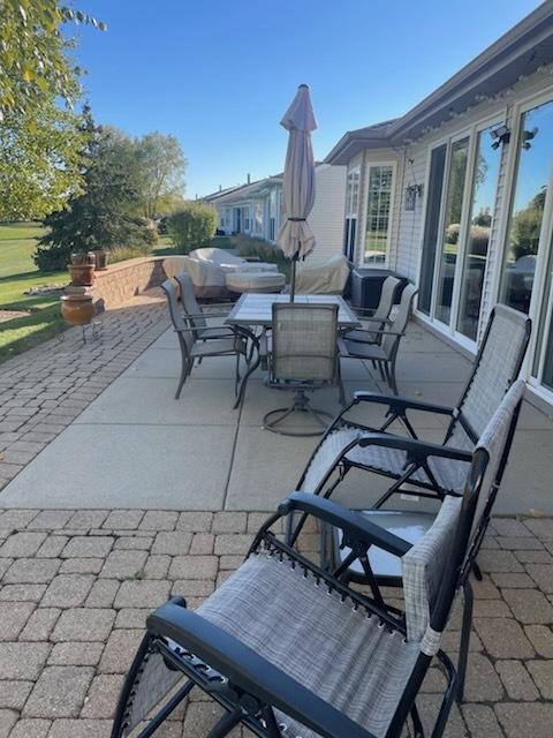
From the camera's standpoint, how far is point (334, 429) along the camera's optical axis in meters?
2.89

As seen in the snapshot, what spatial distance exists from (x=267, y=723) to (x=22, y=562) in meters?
1.74

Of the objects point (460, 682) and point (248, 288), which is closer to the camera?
point (460, 682)

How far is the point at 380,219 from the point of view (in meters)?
10.9

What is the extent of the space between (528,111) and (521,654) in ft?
16.1

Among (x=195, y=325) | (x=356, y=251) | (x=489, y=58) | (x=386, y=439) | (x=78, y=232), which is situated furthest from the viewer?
(x=78, y=232)

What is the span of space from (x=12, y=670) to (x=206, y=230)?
22.0 meters

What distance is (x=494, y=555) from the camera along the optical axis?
2666 mm

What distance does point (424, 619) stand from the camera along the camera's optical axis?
1.20 meters

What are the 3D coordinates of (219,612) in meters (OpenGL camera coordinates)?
(-0.16, -0.70, -1.60)

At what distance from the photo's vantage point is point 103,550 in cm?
263

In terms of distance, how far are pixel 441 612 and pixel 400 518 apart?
1480mm

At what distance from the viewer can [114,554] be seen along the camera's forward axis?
260cm

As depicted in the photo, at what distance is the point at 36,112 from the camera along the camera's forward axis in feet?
25.9

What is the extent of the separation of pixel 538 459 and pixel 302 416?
1752 mm

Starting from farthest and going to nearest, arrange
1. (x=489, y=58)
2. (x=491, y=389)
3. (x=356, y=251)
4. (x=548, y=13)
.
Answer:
(x=356, y=251) > (x=489, y=58) > (x=548, y=13) > (x=491, y=389)

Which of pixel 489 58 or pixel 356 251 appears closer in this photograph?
pixel 489 58

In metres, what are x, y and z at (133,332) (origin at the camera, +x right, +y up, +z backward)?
(-1.98, 0.50, -7.74)

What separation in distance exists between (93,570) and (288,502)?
1.17 meters

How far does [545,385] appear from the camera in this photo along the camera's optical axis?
4.79 metres

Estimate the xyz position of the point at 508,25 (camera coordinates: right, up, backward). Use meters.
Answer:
(1.76, 2.60, -4.24)

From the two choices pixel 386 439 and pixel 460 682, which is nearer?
pixel 460 682

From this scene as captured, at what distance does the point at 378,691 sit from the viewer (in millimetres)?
1418
